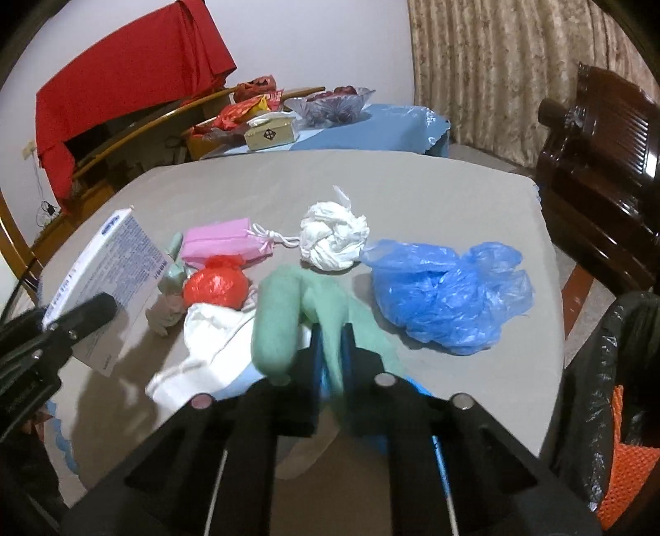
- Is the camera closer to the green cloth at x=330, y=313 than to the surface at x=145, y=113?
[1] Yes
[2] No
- [1] Yes
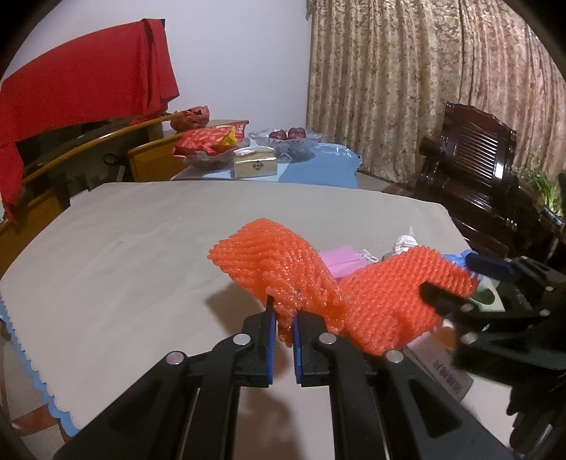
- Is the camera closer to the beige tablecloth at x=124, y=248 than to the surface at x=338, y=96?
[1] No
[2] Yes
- [2] Yes
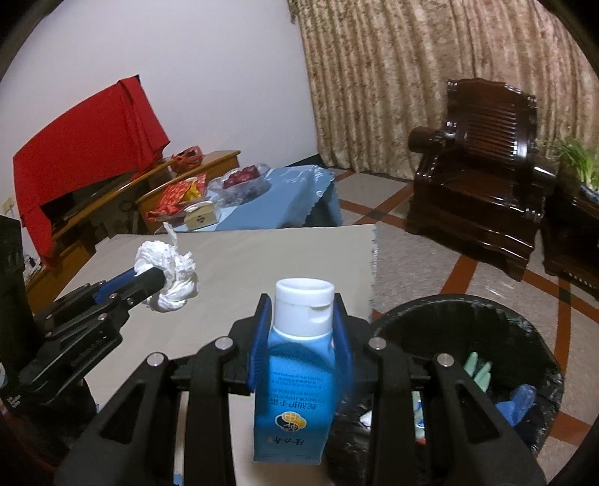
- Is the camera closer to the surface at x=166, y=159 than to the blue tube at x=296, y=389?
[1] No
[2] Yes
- [1] No
